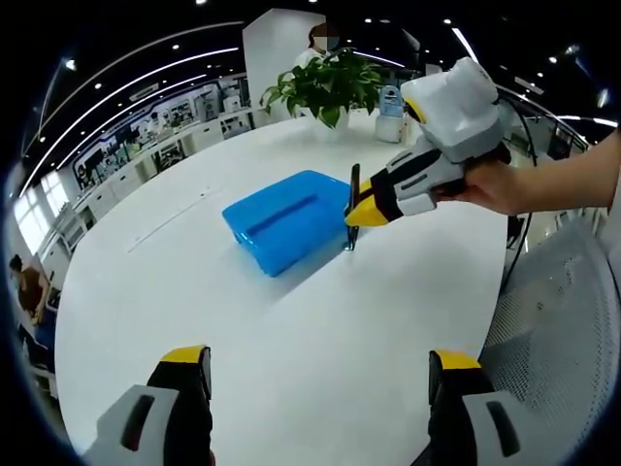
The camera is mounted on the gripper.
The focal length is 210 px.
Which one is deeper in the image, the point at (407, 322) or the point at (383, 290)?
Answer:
point at (383, 290)
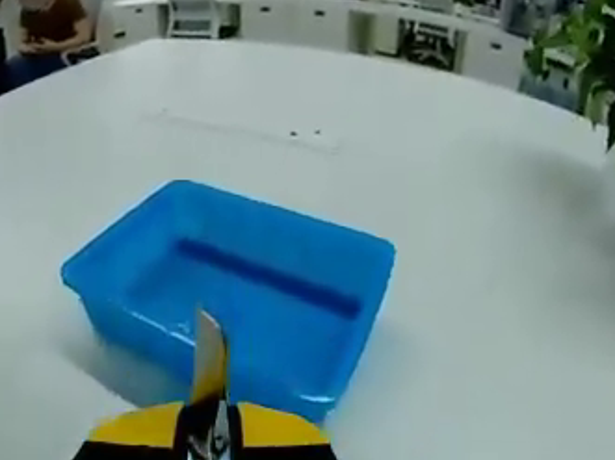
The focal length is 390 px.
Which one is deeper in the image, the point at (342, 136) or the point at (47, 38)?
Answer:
point at (47, 38)
